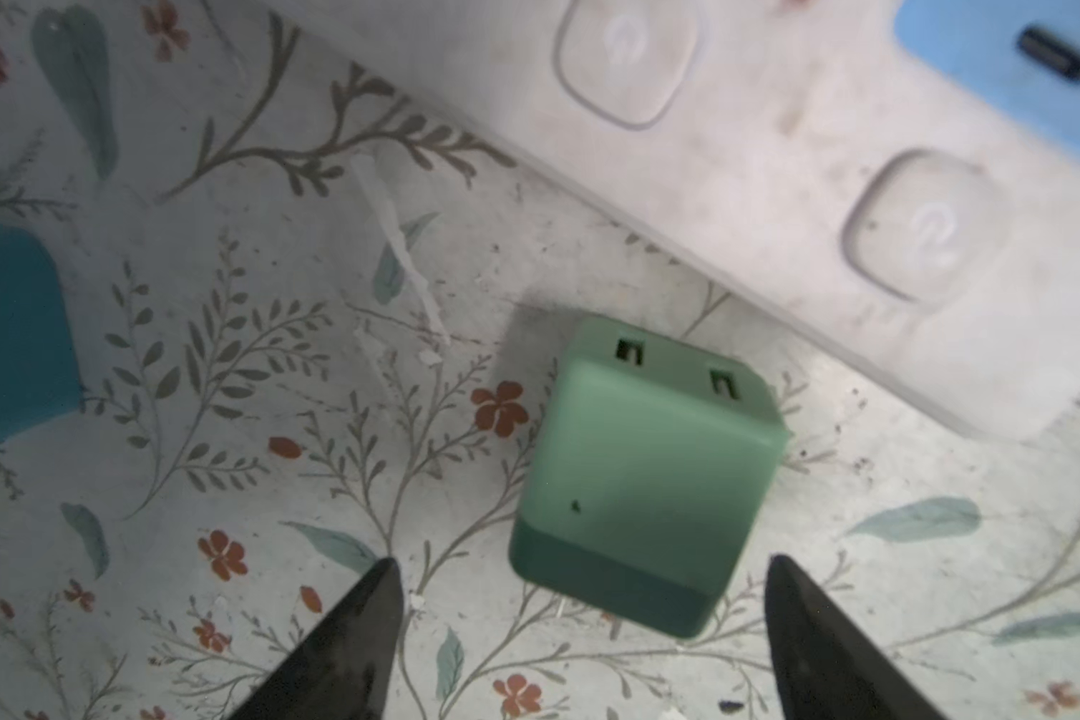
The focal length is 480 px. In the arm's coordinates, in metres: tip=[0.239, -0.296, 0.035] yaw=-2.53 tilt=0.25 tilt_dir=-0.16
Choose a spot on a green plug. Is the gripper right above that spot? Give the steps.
Green plug: pixel (644, 475)
Spot straight below the gripper: (578, 589)
Error right in the picture ≈ 0.011 m
Error up in the picture ≈ 0.029 m
Picture right, in the arm's axes = (cos(yaw), sin(yaw)) = (cos(-2.53), sin(-2.53)) = (-0.819, -0.574)
Picture up, in the arm's axes = (-sin(yaw), cos(yaw)) = (0.574, -0.819)
Move = error right · picture right + error up · picture up = 0.011 · (-0.819, -0.574) + 0.029 · (0.574, -0.819) = (0.008, -0.030) m
Target = tip + move = (0.239, -0.296) + (0.008, -0.030) = (0.247, -0.326) m
Distance to move = √(0.008² + (-0.030)²) = 0.031 m
Lined up (within 0.02 m)? 0.031 ≥ 0.02, so no
